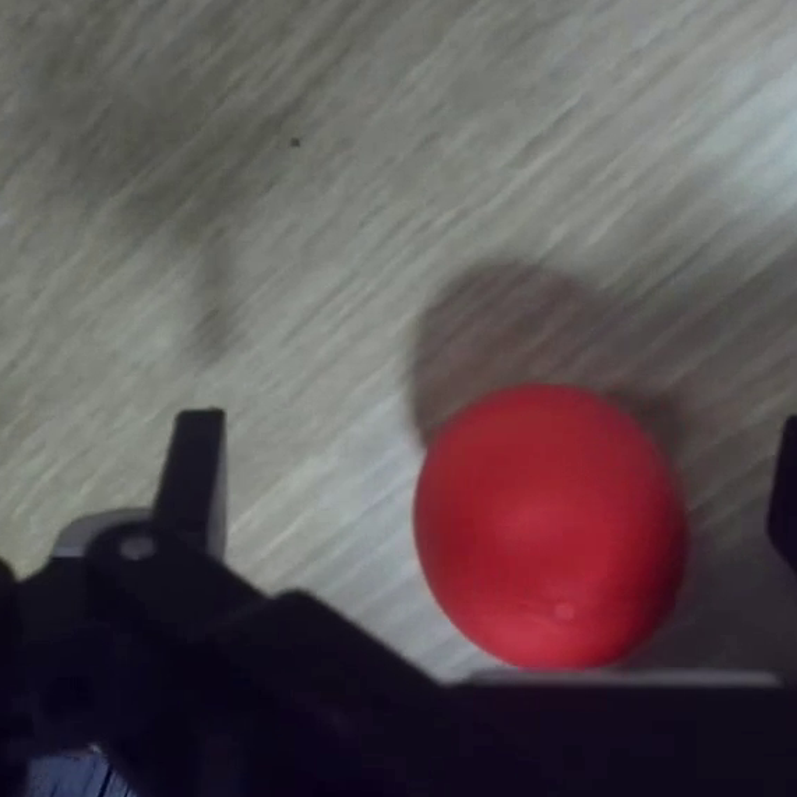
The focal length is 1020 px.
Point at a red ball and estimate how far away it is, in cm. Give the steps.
Pixel: (553, 529)
Edges: (413, 526), (687, 526)
Apparent size = 687 - 413 = 274 px
Actual size ≈ 3.8 cm
Depth = focal length * actual size / apparent size = 1020 * 3.8 / 274 = 14.1 cm
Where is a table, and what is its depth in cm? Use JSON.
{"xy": [24, 210], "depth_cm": 16.7}
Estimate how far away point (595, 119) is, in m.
0.15
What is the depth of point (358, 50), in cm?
15.2
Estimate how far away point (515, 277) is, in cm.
16.2
